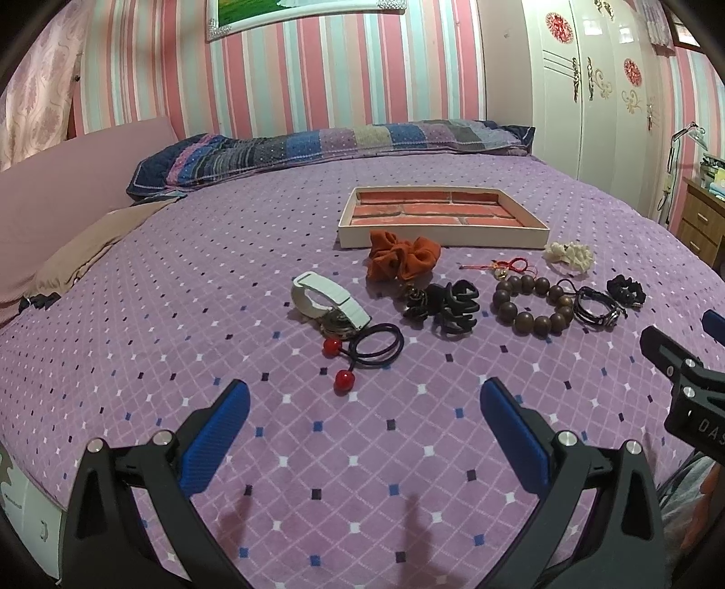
### If you measured from the camera, would pixel column 475, row 208 or pixel column 335, row 265 be closer?
1. pixel column 475, row 208
2. pixel column 335, row 265
2

### How far off is pixel column 181, row 382 from whoever took this picture?
1. 5.2 in
2. 14.1 in
3. 8.6 in
3

### Work out whether pixel column 293, row 89 or pixel column 519, row 294 is the more distant one.
1. pixel column 519, row 294
2. pixel column 293, row 89
2

### camera to pixel column 391, row 63 distance pls
1. 132.8 in
2. 53.0 in
3. 33.5 in
4. 83.9 in
2

### Tell me the distance from the viewpoint to pixel column 457, row 502.
1. 3.7 in
2. 5.4 in
2

### Can you estimate how far pixel column 181, row 382 is from pixel column 391, row 63?
1. 153.0 in
2. 20.9 in
3. 78.8 in
4. 40.6 in
3

